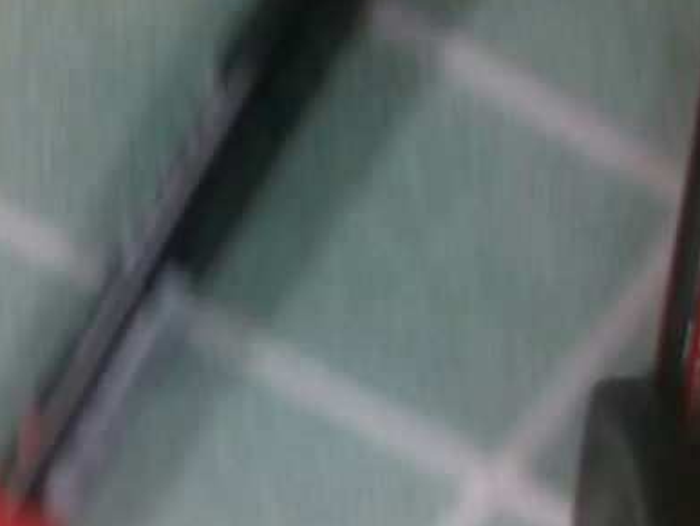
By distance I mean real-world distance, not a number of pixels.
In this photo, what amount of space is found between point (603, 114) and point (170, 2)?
0.170 ft

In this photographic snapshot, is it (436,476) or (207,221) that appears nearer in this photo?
(207,221)

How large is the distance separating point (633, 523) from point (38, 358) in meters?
0.070

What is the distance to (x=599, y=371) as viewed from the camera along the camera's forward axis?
14.0cm

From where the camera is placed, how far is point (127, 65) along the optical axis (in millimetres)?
124

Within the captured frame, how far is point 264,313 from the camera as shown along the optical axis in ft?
0.438

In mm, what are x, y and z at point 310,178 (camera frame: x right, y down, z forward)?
(-5, -10, 130)

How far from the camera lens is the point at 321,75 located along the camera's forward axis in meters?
0.121

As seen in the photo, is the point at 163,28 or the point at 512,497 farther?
the point at 512,497

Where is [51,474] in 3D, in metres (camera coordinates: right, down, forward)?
(-0.035, 0.025, 0.127)

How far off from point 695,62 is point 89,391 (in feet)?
0.260

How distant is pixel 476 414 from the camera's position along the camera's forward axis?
0.140m

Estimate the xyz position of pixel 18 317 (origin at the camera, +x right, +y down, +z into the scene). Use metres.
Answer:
(-0.040, 0.007, 0.130)

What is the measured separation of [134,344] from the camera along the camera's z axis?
0.408 ft

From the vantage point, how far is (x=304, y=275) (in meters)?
0.133

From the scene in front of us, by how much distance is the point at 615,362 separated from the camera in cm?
13.9

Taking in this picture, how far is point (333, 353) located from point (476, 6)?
0.147 ft

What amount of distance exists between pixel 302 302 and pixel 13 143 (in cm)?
3.9

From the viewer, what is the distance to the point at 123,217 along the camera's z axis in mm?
128
